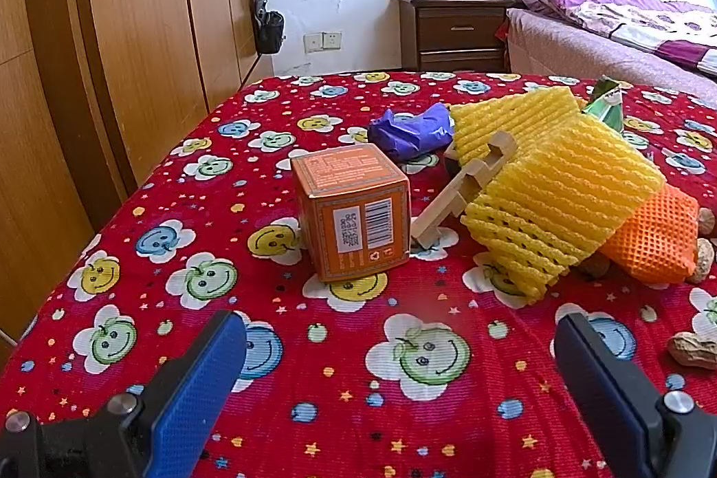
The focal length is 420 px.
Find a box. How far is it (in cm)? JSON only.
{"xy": [351, 193], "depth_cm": 16.9}
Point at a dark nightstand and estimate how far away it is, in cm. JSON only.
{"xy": [443, 35], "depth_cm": 166.1}
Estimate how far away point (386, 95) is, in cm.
40.6
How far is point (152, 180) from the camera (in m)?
0.272
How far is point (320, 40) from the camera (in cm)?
189.0
